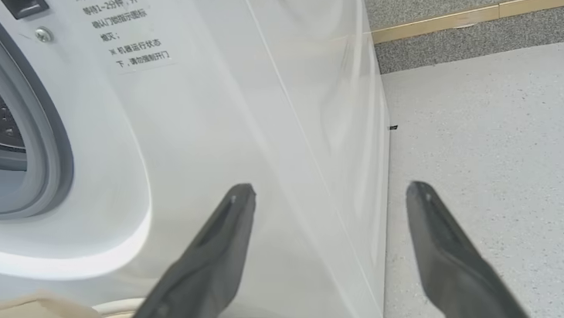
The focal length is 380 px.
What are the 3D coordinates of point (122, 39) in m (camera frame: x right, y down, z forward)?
(-0.074, -0.056, 0.185)

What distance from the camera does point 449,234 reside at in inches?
3.37

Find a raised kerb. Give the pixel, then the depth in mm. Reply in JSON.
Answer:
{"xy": [535, 8], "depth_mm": 690}

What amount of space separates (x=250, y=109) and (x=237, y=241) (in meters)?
0.125

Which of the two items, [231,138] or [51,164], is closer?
[231,138]

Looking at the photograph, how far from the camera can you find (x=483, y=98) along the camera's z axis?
701 mm

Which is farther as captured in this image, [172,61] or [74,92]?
[74,92]

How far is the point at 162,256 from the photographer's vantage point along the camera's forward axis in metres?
0.343

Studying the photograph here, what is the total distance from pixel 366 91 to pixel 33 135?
0.373m

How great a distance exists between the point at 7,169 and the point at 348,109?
355 millimetres

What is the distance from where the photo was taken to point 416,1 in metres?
0.793

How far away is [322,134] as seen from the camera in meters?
0.302

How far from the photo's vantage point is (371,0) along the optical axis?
84.7 centimetres

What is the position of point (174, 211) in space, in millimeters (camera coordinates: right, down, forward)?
(-75, 37, 285)

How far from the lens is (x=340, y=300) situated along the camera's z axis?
341 millimetres

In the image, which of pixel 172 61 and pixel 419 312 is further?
pixel 419 312

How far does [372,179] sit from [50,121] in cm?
34.2

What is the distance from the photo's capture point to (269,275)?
328mm
